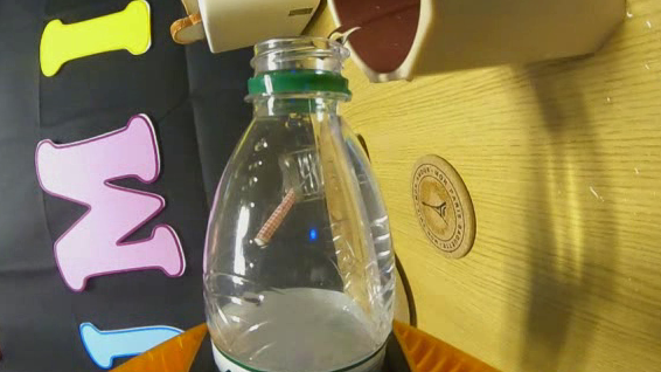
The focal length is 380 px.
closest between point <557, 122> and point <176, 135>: point <557, 122>
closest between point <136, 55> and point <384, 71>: point <384, 71>
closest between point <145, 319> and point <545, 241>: point <545, 241>
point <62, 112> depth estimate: 68 centimeters
